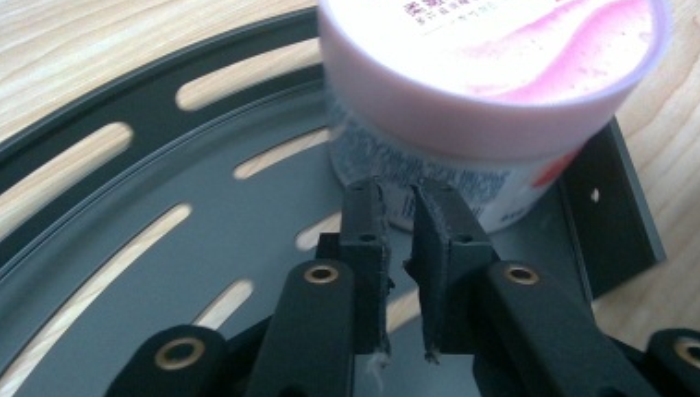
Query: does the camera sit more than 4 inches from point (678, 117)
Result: Yes.
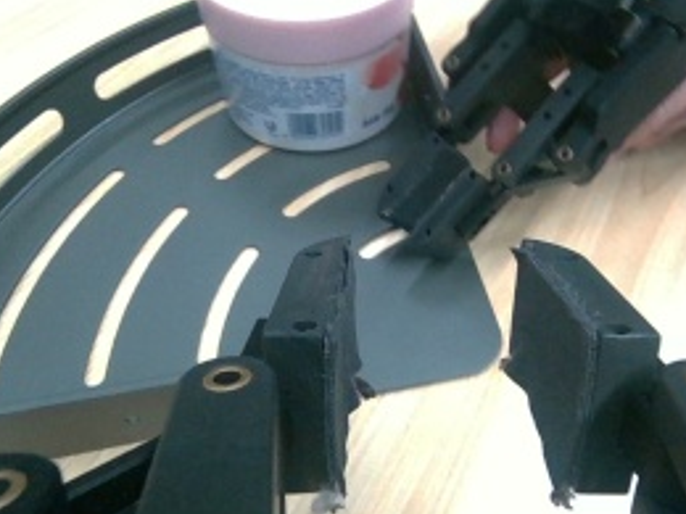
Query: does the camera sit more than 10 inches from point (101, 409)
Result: No.
